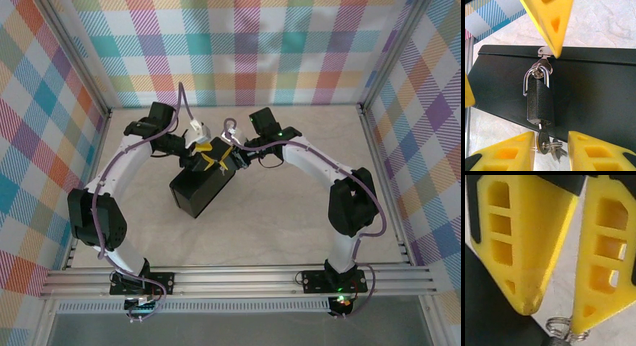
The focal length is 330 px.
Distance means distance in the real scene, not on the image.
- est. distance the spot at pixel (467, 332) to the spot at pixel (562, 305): 20.6 centimeters.
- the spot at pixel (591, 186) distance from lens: 10.4 centimeters.
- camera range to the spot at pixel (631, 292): 11.0 centimeters.
